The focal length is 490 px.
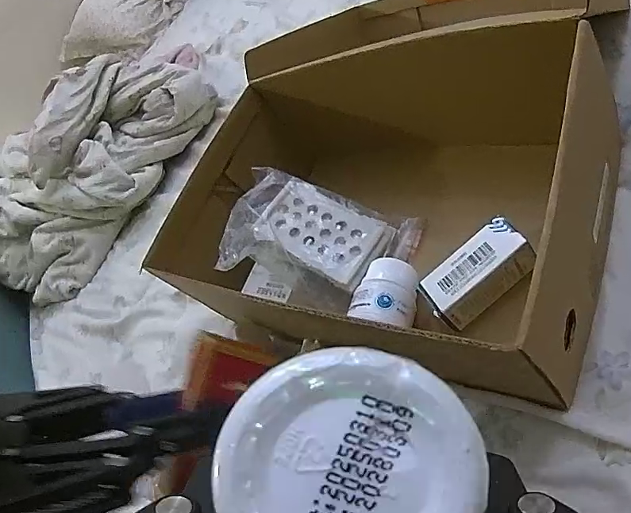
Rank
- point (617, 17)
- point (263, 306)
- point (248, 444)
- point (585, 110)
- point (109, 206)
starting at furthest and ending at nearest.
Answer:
point (109, 206)
point (617, 17)
point (263, 306)
point (585, 110)
point (248, 444)

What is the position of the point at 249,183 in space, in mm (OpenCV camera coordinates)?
(-56, -62, 407)

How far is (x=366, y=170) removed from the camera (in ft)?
1.32

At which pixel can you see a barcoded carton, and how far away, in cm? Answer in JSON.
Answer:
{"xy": [477, 265], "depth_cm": 26.0}

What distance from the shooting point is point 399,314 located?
0.26 metres

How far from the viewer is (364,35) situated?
0.49 m

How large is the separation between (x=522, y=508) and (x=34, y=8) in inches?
68.95

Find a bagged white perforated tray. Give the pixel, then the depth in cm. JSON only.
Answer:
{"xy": [318, 233], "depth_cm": 34.3}

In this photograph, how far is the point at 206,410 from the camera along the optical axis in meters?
0.22

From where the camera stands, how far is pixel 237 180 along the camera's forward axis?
399 millimetres

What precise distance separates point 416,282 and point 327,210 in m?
0.10

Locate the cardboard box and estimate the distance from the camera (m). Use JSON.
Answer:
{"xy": [592, 202], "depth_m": 0.208}

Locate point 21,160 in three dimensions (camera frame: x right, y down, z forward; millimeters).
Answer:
(-539, -182, 765)

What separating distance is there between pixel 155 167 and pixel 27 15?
1.18 metres

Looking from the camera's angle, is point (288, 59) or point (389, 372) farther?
point (288, 59)

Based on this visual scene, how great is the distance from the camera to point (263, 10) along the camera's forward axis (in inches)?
32.05

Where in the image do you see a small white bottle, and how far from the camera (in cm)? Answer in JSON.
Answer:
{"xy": [386, 293], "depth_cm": 27.1}

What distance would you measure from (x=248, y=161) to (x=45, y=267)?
456 millimetres

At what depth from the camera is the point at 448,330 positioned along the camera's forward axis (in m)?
0.28

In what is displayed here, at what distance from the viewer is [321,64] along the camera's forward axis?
337 mm

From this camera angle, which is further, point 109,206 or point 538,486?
point 109,206
